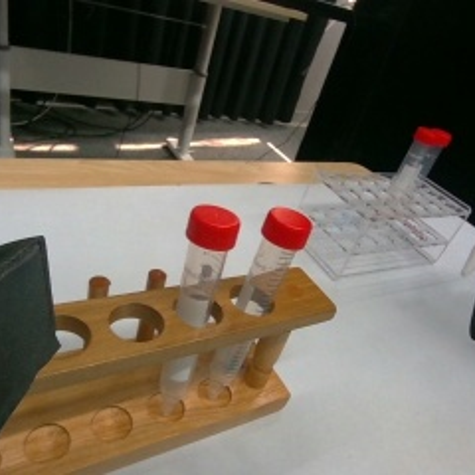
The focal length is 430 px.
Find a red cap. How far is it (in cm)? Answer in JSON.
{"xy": [214, 222], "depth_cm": 16.7}
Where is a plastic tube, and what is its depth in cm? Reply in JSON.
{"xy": [287, 226], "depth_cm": 18.4}
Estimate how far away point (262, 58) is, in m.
2.443
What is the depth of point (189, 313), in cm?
18.4
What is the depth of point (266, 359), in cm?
24.2
